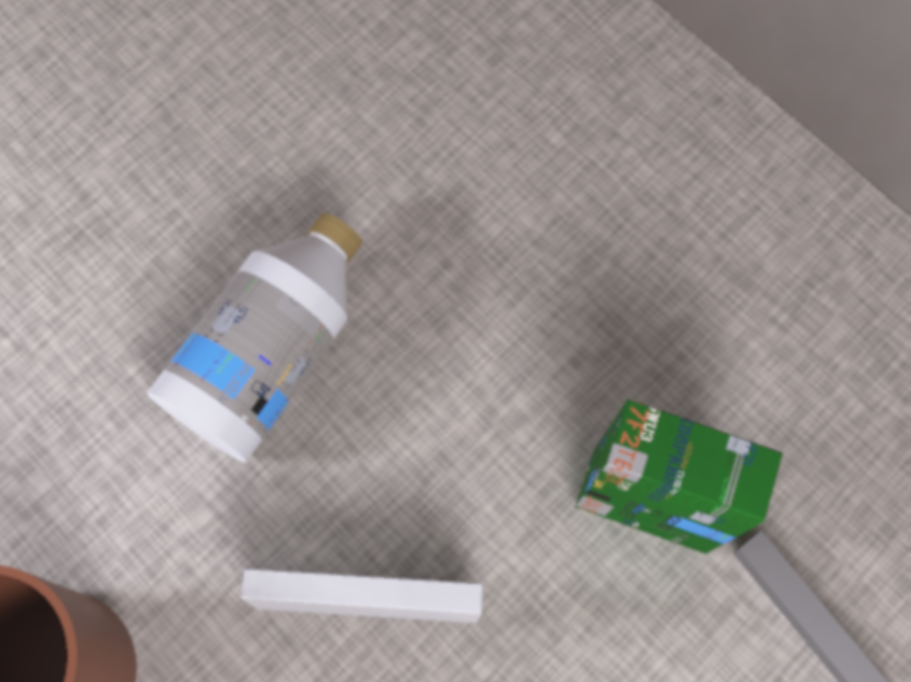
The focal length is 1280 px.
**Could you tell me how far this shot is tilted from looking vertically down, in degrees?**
16°

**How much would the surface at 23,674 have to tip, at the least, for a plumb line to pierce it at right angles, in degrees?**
0°

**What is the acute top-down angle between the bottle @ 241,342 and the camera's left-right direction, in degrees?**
57°

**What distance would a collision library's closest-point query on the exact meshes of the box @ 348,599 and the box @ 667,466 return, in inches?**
3.0 inches

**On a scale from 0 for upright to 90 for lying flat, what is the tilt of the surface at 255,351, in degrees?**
73°

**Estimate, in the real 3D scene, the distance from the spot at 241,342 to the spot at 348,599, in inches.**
5.9 inches

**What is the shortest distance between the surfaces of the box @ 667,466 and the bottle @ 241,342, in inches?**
6.3 inches

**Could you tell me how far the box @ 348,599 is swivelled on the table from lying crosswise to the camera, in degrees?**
3°

